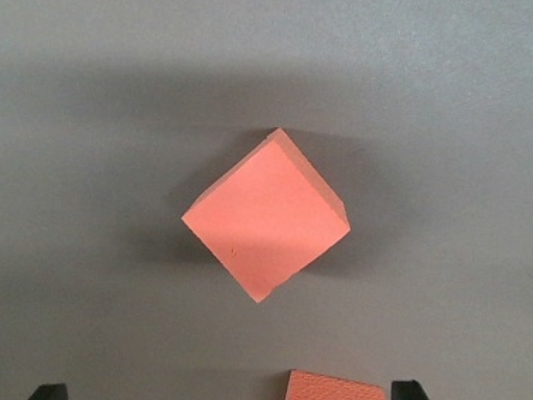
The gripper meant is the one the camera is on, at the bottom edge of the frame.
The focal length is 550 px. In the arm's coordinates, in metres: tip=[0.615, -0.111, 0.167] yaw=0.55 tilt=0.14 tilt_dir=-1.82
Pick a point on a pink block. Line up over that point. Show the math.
Pink block: at (272, 214)
Where the gripper would land: (266, 262)
Gap right in the image ≈ 0.003 m
Gap up in the image ≈ 0.025 m
Image right, in the arm's axes = (cos(yaw), sin(yaw)) = (cos(0.55), sin(0.55)) = (0.853, 0.523)
Image up, in the arm's axes = (-sin(yaw), cos(yaw)) = (-0.523, 0.853)
Move = gap right · image right + gap up · image up = 0.003 · (0.853, 0.523) + 0.025 · (-0.523, 0.853) = (-0.011, 0.023) m
New position = tip + move = (0.615, -0.111) + (-0.011, 0.023) = (0.604, -0.088) m
Distance to move = √((-0.011)² + 0.023²) = 0.025 m
Lined up already (within 0.02 m)? 0.025 ≥ 0.02, so no
